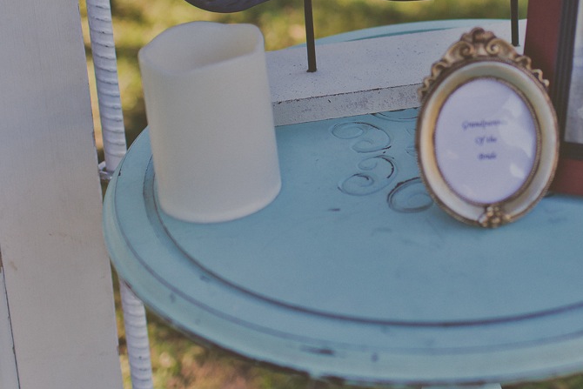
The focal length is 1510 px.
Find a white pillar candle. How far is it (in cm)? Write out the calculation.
Location: (210, 121)
Endpoints: (199, 23), (222, 221)
Apparent span = √((222 − 199)² + (221 − 23)²) = 199 px
Actual span ≈ 15.7 cm
Distance from the camera = focal length × actual span / apparent span = 1510 × 15.7 / 199 = 119.1 cm
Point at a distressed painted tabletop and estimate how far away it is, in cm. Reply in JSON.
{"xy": [425, 268], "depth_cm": 113.4}
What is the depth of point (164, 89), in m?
1.163
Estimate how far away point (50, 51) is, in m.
1.320
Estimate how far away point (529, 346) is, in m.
1.054
